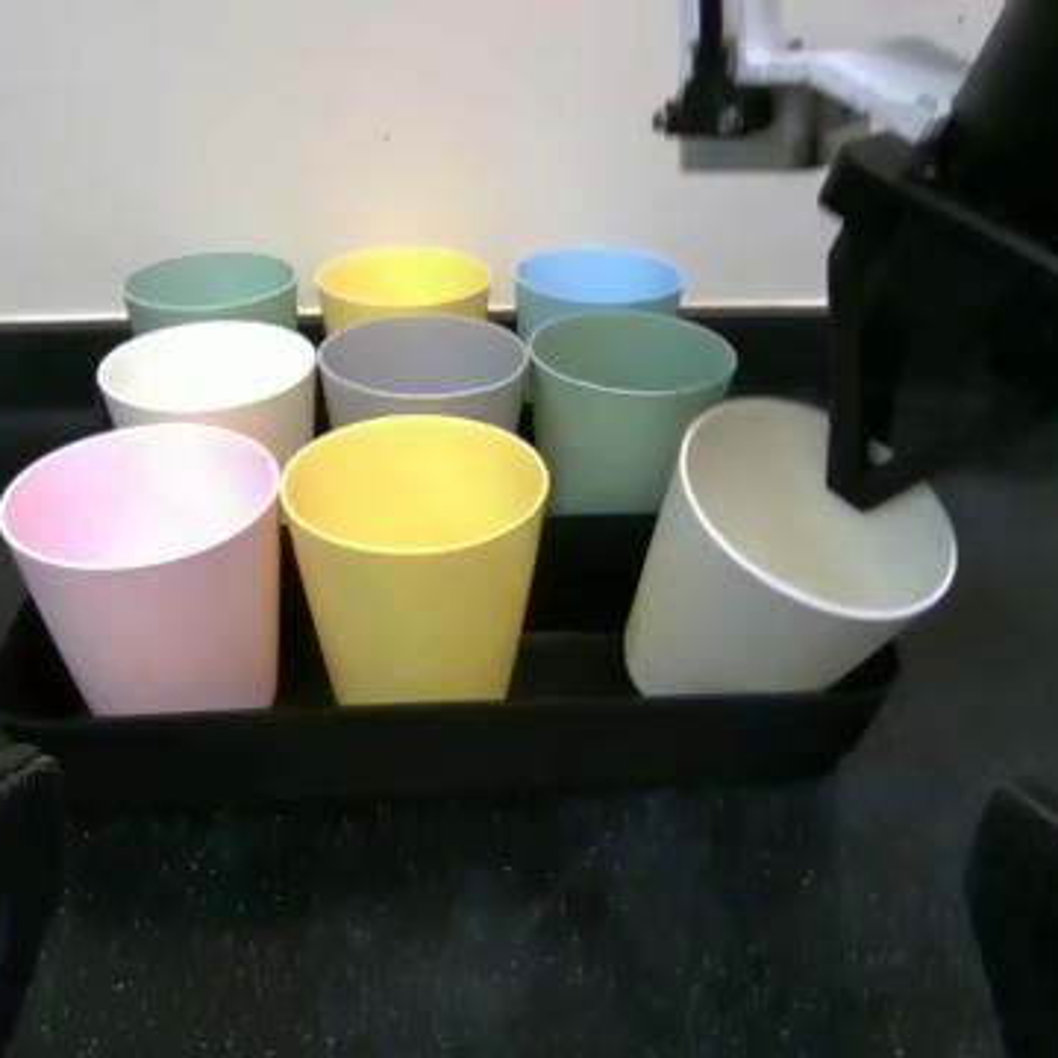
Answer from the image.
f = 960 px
If the camera image were flipped horizontally, on which side of the pink cup at (139, 515) would the yellow cup at (412, 489) appear, left or right?
Answer: Left.
After the pink cup at (139, 515) and the yellow cup at (412, 489) trade places, the yellow cup at (412, 489) ends up on which side of where it started in the image, left or right?
Answer: Left.
